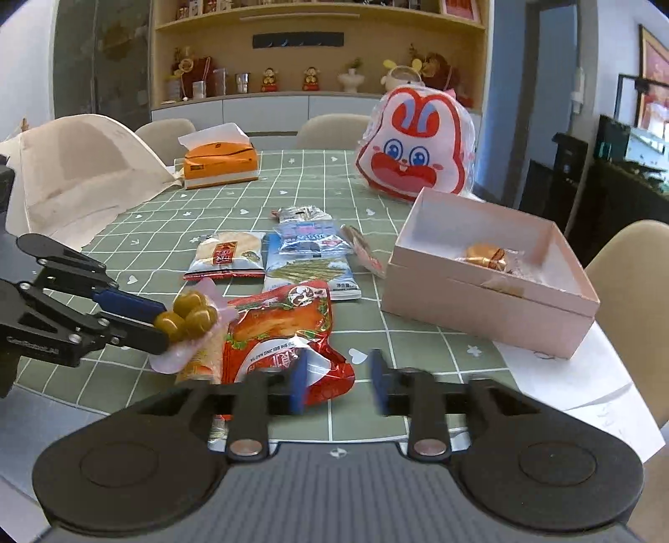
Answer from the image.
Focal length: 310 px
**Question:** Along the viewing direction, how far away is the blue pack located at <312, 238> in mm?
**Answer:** 339 mm

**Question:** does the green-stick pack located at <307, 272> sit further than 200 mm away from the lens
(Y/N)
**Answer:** Y

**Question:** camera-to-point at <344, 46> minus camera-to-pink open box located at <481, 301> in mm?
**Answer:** 1059 mm

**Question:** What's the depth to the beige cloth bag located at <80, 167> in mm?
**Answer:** 478 mm

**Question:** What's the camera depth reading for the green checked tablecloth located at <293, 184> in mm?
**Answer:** 593 mm

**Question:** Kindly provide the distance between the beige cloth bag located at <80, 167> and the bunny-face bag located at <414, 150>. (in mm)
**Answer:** 696 mm

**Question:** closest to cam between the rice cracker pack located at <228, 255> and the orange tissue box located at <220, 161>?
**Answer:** The rice cracker pack

